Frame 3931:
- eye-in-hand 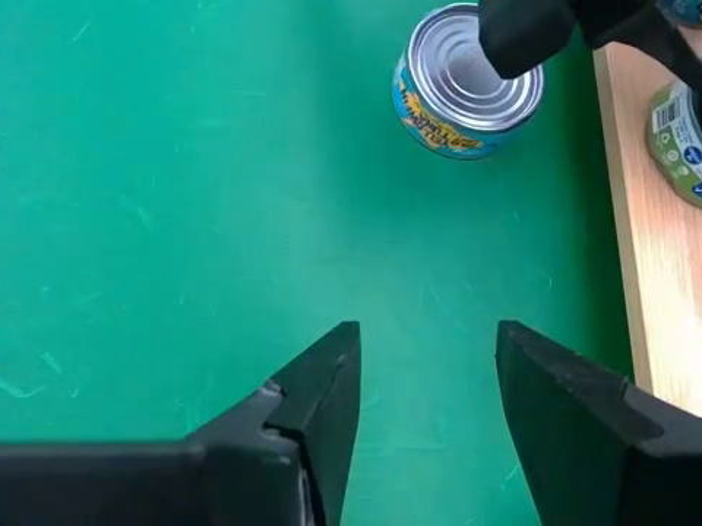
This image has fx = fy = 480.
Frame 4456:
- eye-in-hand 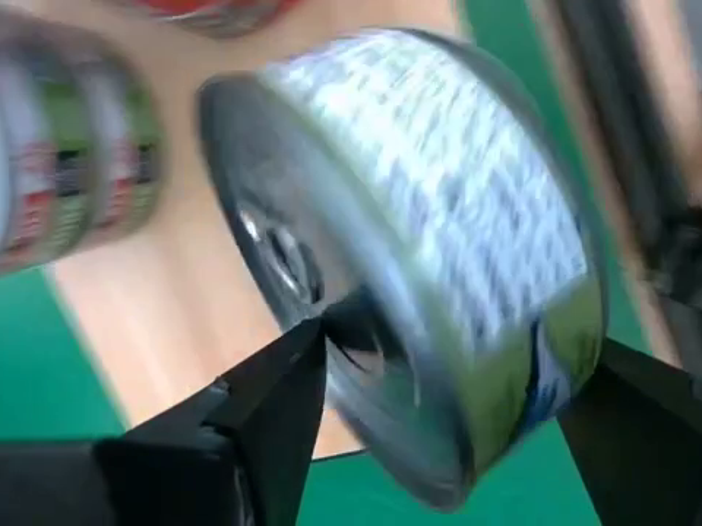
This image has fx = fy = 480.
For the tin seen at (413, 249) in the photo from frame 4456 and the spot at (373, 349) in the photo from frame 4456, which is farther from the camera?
The spot at (373, 349) in the photo from frame 4456
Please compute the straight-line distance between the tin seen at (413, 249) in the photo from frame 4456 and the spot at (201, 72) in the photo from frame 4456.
About 0.150 m
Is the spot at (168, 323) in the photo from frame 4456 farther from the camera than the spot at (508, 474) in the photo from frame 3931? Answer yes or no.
No
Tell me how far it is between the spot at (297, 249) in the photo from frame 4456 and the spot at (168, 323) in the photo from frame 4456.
About 0.138 m
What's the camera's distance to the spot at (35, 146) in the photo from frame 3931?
About 0.250 m
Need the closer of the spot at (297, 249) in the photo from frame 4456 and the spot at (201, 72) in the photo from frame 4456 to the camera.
The spot at (297, 249) in the photo from frame 4456
